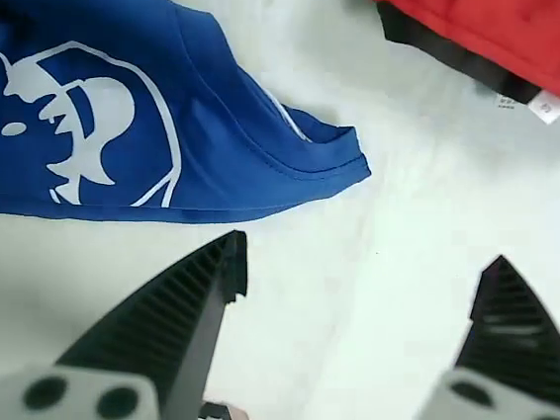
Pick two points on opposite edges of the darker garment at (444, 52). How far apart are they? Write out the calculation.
Physical size ~ 8.0 cm
Edges: (380, 16), (530, 101)
Size in pixels = sqrt((530 - 380)**2 + (101 - 16)**2) = 172 px
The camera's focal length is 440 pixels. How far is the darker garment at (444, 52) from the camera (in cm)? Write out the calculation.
Distance from the camera = focal length * physical size / size in pixels = 440 * 8.0 / 172 = 20.5 cm
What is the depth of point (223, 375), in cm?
27.5
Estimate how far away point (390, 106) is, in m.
0.244
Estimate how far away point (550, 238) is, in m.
0.264
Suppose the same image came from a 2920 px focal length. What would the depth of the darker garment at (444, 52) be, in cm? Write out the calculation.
Distance from the camera = focal length * physical size / size in pixels = 2920 * 8.0 / 172 = 135.8 cm
